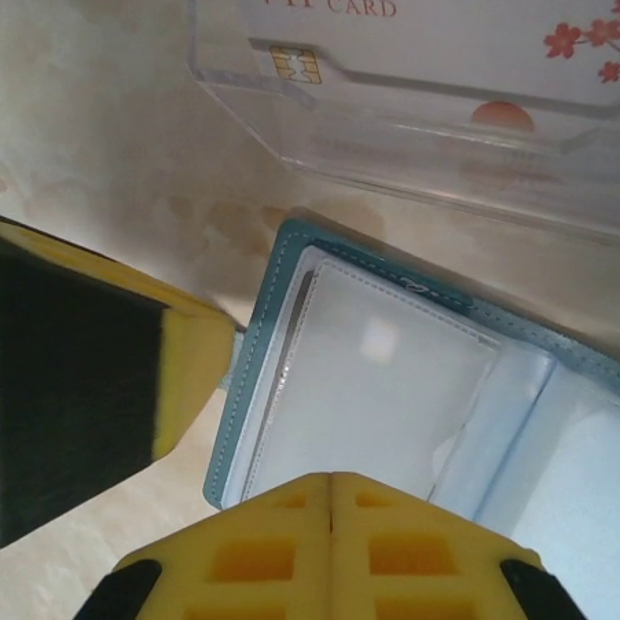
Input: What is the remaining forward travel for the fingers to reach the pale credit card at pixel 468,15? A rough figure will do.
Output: About 3 cm
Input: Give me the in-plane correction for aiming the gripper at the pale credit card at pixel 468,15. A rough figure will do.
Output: Right by 2 cm, then up by 8 cm
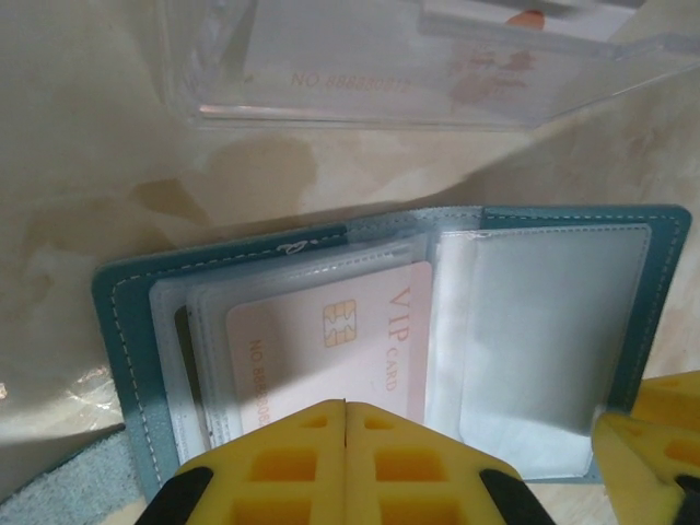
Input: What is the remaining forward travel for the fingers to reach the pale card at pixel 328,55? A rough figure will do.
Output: About 4 cm
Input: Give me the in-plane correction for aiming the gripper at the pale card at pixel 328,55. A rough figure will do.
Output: Left by 0 cm, then up by 7 cm
